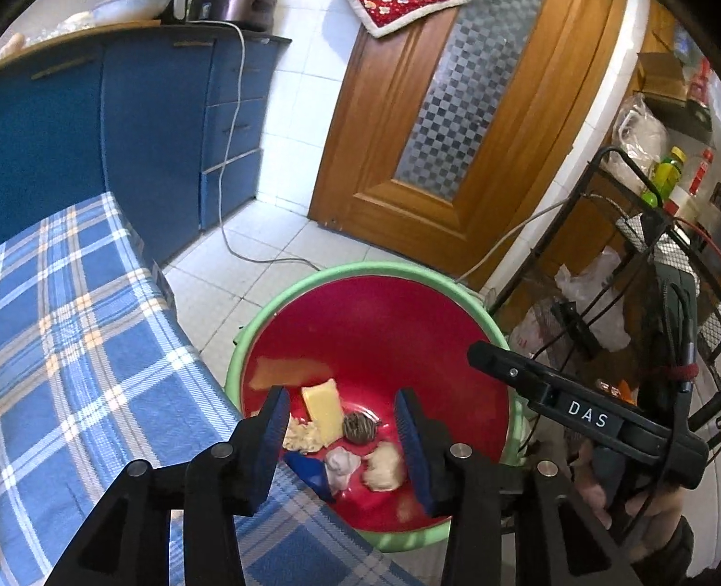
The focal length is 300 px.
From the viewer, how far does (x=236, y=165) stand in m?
1.028

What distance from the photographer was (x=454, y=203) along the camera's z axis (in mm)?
1100

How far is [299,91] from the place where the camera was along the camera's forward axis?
97.1cm

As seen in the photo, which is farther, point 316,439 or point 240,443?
point 316,439

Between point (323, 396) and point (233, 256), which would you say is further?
point (233, 256)

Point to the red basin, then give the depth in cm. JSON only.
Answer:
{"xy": [376, 271], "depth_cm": 28.8}

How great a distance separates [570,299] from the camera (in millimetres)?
421

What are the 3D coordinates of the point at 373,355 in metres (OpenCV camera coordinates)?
(0.017, 0.080, 0.376)

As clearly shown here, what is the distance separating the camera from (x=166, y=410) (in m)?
0.123

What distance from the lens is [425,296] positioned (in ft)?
0.973

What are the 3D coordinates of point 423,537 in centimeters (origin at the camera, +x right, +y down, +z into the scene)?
(4.1, 14.8, 13.3)

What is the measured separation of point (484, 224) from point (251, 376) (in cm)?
113.3

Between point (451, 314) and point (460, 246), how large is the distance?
99.2 centimetres

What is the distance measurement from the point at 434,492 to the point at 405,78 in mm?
1110

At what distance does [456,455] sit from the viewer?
0.071m

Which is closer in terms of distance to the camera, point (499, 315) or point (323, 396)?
point (323, 396)

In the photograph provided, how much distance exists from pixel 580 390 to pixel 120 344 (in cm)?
25.3

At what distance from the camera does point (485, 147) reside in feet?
3.062
